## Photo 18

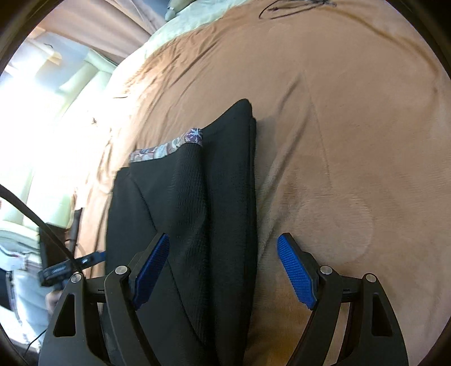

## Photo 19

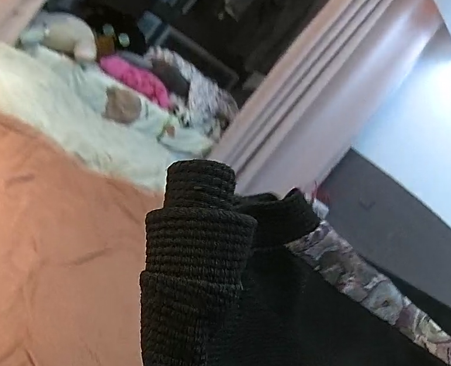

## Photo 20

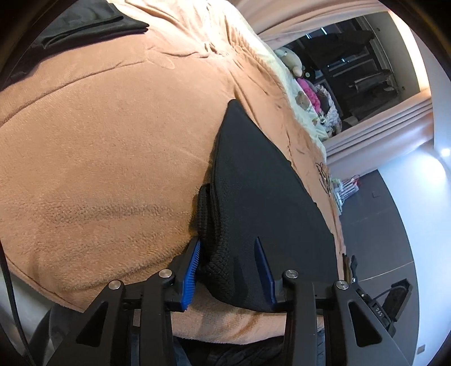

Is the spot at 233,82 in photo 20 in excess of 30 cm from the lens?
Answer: yes
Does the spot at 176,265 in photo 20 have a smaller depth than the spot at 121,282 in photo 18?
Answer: no
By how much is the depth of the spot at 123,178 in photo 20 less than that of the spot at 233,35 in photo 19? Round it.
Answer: 208 cm
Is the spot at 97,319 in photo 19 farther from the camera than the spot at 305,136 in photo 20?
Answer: no
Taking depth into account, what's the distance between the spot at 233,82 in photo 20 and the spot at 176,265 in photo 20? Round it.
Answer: approx. 46 cm
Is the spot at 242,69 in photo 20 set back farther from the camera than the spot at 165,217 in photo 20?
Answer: yes
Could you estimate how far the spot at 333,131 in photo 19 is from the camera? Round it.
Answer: approx. 204 cm
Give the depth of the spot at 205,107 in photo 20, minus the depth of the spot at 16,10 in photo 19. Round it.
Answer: -92 cm
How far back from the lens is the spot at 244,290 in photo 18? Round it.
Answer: approx. 10 cm
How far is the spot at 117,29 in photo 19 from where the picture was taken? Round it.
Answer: approx. 197 cm
